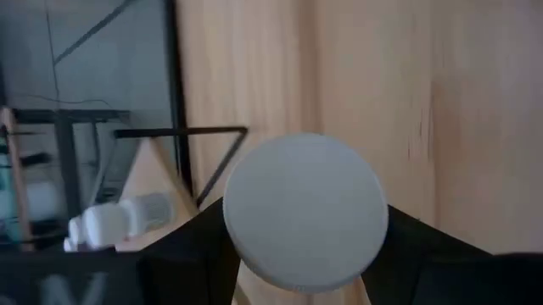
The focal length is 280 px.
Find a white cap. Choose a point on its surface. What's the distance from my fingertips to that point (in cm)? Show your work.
Where the fingertips would meet: pixel (298, 202), depth ≈ 11.0 cm
White cap: pixel (104, 216), depth ≈ 21.9 cm
Ahead = object depth - fingertip depth = 21.9 - 11.0 = 10.9 cm
Right of the fingertips ≈ -14.6 cm
Down from the fingertips ≈ 3.1 cm
Straight-line distance = √(ahead² + right² + down²) = √(10.9² + (-14.6)² + 3.1²) = 18.5 cm
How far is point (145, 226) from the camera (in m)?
0.243
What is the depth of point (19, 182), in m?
1.960
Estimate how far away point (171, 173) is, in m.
0.270
